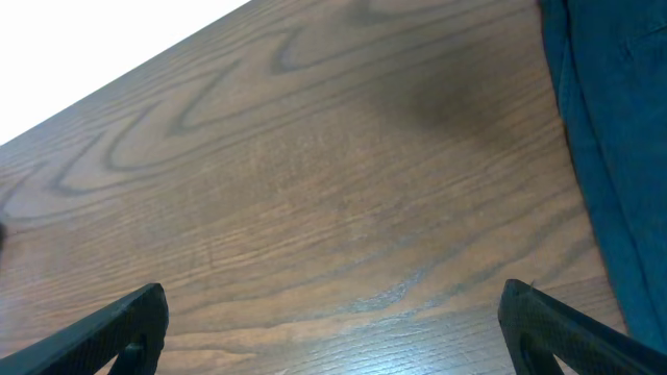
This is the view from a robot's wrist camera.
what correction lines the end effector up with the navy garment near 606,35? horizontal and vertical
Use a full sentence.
Aiming the tool tip at the navy garment near 606,35 without moving forward requires 19.0 centimetres to the right and 7.0 centimetres up.
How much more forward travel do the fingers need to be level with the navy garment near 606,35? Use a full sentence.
Ignoring sideways offset, the navy garment near 606,35 is ahead of the fingertips along the tool axis by 18.5 centimetres.
